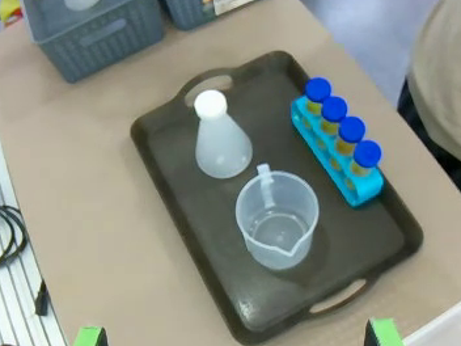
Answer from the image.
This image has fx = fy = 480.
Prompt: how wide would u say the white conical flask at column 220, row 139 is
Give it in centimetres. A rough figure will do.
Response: Around 7 centimetres across.

